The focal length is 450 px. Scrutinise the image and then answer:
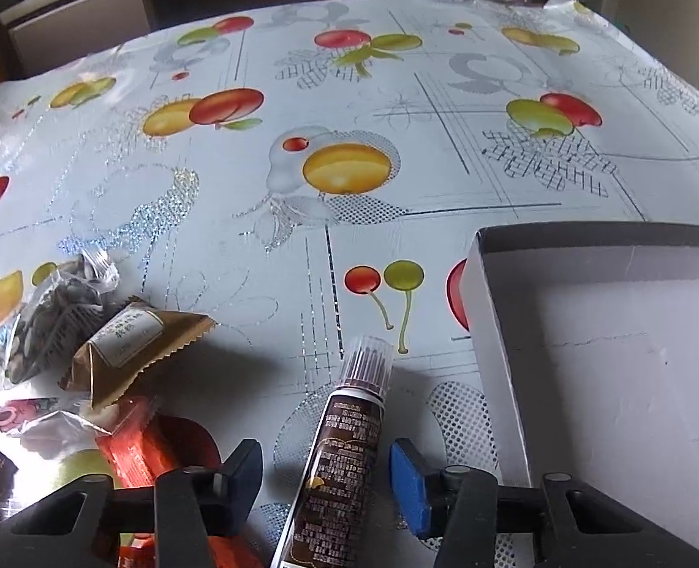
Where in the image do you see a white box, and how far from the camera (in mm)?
(494, 361), 160 mm

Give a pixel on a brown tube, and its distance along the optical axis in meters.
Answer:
(338, 472), 0.147 meters

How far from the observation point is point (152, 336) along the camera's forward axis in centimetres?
17.1

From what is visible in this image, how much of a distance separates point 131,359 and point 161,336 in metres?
0.02

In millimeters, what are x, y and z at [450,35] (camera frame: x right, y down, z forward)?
(108, -265, 424)

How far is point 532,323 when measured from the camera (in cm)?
19.4

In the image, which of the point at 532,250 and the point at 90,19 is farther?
the point at 90,19

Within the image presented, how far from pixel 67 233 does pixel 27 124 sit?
250 mm

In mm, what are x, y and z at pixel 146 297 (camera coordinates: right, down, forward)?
(-106, 5, 223)

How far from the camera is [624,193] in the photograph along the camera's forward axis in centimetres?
26.2

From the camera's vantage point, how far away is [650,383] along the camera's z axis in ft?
0.57

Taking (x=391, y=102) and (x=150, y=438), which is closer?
(x=150, y=438)

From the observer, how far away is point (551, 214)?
0.25 m

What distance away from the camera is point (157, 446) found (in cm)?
16.1

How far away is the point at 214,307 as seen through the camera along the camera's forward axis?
21.6cm

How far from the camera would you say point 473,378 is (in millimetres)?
187

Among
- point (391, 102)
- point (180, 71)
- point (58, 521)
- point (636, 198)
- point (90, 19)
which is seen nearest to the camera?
point (58, 521)

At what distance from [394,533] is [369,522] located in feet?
0.03

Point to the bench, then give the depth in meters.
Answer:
(255, 177), 0.279 meters

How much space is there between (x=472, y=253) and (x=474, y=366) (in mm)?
49
